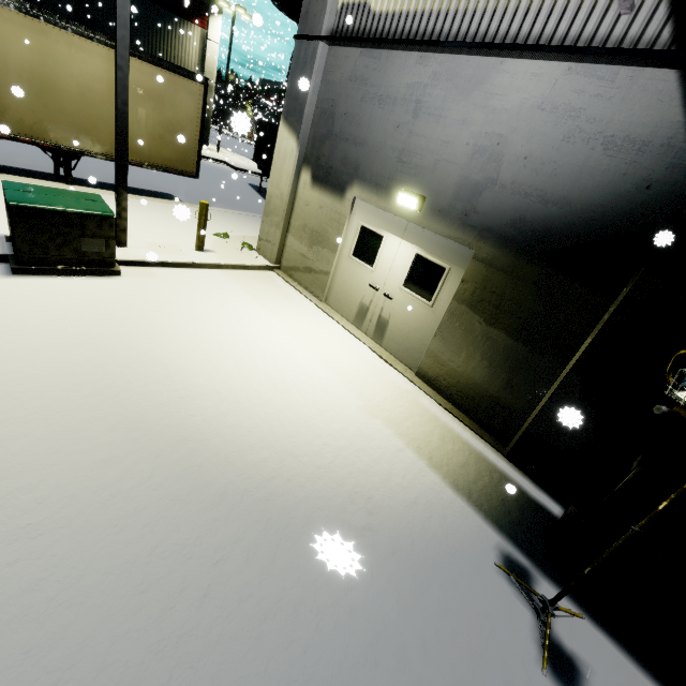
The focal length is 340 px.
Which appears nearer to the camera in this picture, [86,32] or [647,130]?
[647,130]

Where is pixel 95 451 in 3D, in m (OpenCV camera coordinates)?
(-2.43, 1.07, 3.37)

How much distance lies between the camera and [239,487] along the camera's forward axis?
3.51 meters

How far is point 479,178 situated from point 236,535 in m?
5.70

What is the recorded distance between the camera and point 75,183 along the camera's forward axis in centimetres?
1098

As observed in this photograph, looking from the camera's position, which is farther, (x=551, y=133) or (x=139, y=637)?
(x=551, y=133)

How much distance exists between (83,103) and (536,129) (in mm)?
10745

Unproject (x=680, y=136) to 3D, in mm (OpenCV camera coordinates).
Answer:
(3655, -2237, 3719)

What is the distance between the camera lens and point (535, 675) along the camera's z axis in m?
2.86

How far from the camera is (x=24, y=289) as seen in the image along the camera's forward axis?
525 centimetres

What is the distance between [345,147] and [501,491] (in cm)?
692

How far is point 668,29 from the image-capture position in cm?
369

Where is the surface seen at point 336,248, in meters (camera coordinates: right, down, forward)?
(-0.16, -2.14, 7.73)

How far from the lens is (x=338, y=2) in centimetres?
685

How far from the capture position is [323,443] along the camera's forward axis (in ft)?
14.4

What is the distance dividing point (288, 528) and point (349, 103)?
7608 mm

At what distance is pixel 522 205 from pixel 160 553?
19.3 ft

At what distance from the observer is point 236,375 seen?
5.03 metres

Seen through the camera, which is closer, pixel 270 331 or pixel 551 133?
pixel 551 133

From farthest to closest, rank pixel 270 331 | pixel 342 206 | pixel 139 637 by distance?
1. pixel 342 206
2. pixel 270 331
3. pixel 139 637

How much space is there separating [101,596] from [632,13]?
24.9ft

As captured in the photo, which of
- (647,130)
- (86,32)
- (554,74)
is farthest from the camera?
(86,32)

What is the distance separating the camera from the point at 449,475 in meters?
4.60
